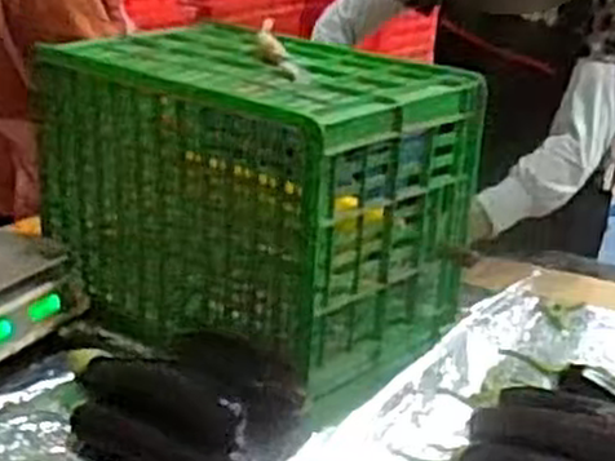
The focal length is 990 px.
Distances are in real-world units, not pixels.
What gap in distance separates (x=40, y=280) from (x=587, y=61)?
832 mm

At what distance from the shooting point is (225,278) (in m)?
1.15

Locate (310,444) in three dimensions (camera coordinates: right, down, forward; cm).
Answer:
(0.3, 21.7, 98.4)

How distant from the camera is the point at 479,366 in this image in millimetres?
1171

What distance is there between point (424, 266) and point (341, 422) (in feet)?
0.93

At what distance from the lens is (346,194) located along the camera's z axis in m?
1.07

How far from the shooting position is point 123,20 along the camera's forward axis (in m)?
1.77

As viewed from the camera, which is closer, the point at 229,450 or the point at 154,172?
the point at 229,450

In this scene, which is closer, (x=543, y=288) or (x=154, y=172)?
(x=154, y=172)

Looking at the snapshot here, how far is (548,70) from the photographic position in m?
1.57

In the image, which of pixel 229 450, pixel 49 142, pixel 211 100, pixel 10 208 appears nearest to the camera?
pixel 229 450

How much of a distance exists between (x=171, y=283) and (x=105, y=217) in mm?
137

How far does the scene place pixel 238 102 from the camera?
3.548ft

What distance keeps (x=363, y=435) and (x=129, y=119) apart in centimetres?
48.2

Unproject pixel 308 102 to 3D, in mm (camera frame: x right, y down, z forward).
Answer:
(0, -137, 1099)

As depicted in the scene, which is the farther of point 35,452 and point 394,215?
point 394,215

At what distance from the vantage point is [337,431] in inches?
39.56

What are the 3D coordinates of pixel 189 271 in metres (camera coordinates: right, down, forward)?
(-0.143, 0.050, 1.189)

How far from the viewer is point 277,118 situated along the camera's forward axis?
1.04 m

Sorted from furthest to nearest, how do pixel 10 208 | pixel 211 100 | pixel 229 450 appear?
1. pixel 10 208
2. pixel 211 100
3. pixel 229 450

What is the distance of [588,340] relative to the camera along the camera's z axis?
1.30m

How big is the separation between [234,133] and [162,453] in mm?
355

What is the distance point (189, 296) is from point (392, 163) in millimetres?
289
